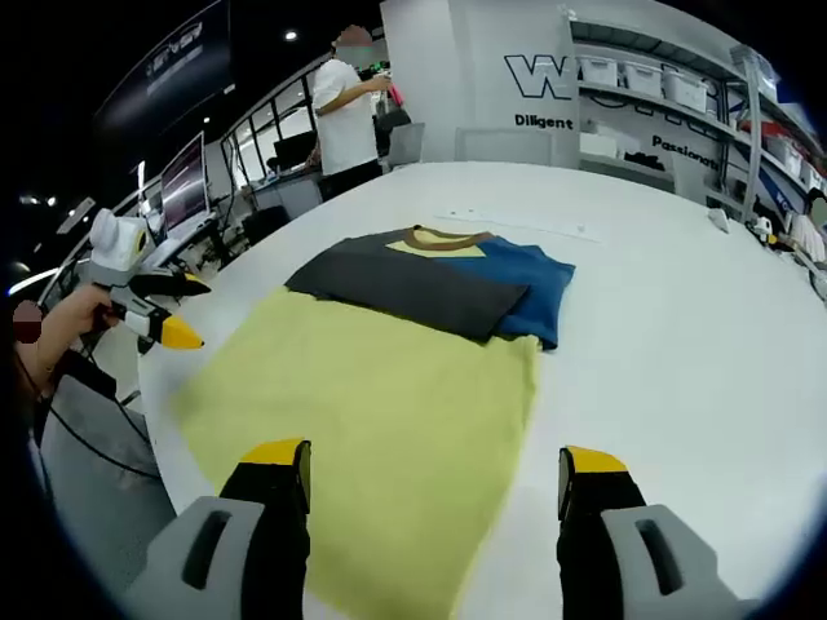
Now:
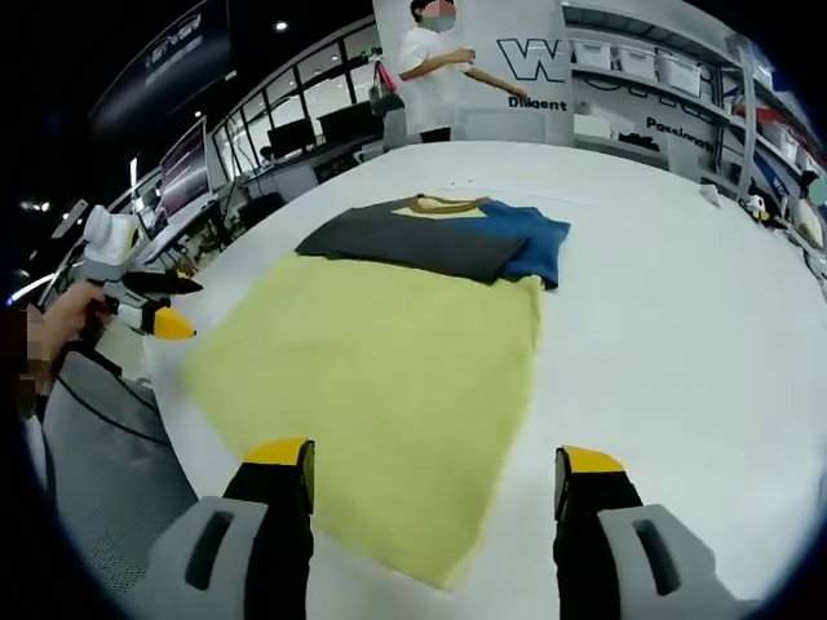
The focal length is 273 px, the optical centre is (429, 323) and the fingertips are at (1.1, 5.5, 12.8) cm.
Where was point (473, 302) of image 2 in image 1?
[465, 365]
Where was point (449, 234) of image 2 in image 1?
[443, 278]
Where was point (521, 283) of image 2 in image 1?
[517, 343]
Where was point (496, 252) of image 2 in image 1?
[493, 304]
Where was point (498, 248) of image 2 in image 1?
[495, 299]
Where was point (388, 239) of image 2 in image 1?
[379, 280]
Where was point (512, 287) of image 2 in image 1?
[507, 348]
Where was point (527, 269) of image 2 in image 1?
[525, 327]
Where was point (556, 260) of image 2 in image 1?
[557, 314]
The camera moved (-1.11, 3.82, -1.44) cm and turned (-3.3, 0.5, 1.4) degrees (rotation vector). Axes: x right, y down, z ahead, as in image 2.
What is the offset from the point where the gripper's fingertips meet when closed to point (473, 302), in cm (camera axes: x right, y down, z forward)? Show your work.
Same point in image 1: (465, 365)
Lens distortion: small
Without the rotation = (465, 365) rotated by (3.3, -0.5, -1.4) degrees = (463, 348)
Disparity in y = 348 − 302 = 46 px
Pixels from centre = 348 − 323 = 25 px
Depth = (focal length × move down − pixels from centre × move ahead) ÷ disparity = (273 × 3.82 − 25 × (-1.44)) ÷ 46 = (1042.86 − (-36)) ÷ 46 = 1078.86 ÷ 46 = 23.5 cm
Right of the camera = (x − centre x) × depth ÷ focal length = (473 − 429) × 23.5 ÷ 273 = 3.8 cm
Down from the camera = (y − centre y) × depth ÷ focal length = (302 − 323) × 23.5 ÷ 273 = -1.8 cm
Offset = (right, down, depth) − fingertips = (3.8, -1.8, 23.5) − (1.1, 5.5, 12.8) = (2.7, -7.3, 10.7) cm
Would the fingertips close on that exact spot? no
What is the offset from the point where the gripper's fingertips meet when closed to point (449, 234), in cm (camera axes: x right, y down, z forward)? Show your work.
Same point in image 1: (443, 278)
Lens distortion: too large to triangulate
Estimated depth ≈ 31.2 cm
Right of the camera ≈ 2.3 cm
Down from the camera ≈ -10.6 cm
Offset = (right, down, depth) − fingertips = (2.3, -10.6, 31.2) − (1.1, 5.5, 12.8) = (1.2, -16.1, 18.4) cm
Would the fingertips close on that exact spot? no
